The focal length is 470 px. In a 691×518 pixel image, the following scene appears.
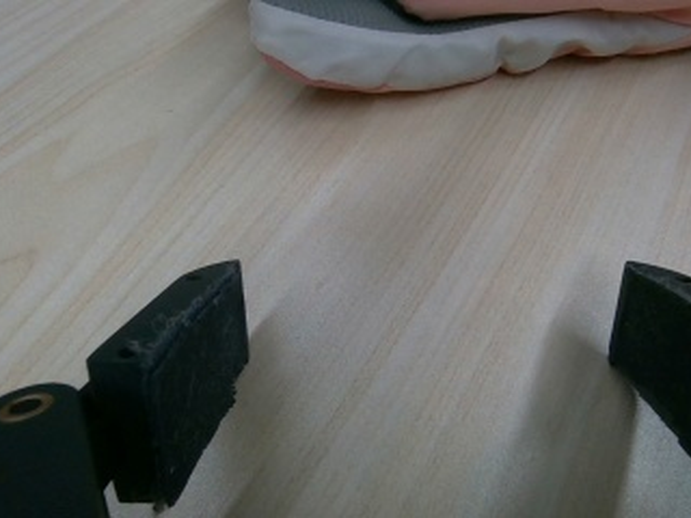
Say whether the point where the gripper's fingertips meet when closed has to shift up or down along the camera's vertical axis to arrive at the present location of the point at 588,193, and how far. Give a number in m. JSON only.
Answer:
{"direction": "up", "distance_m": 0.025}

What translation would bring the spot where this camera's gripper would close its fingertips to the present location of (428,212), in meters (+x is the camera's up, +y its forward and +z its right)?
(0.020, 0.008, 0.002)

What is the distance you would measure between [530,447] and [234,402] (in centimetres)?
6.0

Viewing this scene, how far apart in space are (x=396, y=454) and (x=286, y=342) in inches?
1.34

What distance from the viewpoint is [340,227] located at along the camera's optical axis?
0.395 ft

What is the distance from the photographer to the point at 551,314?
10.5 centimetres

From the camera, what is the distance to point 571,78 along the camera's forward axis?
139mm

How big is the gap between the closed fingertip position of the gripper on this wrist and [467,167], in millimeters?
38

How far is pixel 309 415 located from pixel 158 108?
0.10m

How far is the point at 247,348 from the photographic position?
4.04 inches

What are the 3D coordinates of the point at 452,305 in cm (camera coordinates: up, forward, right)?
(-1.1, 10.8, 2.5)

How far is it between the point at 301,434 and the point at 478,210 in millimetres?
69

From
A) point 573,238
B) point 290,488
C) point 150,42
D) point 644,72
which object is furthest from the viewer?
point 150,42

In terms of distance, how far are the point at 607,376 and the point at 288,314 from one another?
73 millimetres

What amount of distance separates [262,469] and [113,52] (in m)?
0.14

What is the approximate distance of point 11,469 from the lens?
5.2 cm

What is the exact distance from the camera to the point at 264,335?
0.356 feet

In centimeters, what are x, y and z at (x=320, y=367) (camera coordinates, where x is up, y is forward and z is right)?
(-2.4, 10.4, -0.5)

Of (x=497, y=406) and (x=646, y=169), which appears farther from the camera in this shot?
(x=646, y=169)

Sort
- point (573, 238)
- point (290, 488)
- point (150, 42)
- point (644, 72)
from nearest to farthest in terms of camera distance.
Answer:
point (290, 488)
point (573, 238)
point (644, 72)
point (150, 42)

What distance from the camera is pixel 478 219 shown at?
118mm

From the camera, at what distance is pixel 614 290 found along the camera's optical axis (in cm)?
10.6

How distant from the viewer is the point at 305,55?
0.12 m

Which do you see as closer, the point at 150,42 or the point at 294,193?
the point at 294,193

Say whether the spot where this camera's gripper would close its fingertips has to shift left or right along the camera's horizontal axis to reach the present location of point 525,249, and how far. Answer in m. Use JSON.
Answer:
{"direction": "right", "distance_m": 0.025}

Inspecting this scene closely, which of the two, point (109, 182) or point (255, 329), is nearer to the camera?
point (255, 329)

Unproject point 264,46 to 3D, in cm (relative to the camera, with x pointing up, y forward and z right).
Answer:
(5.4, 12.1, -2.0)
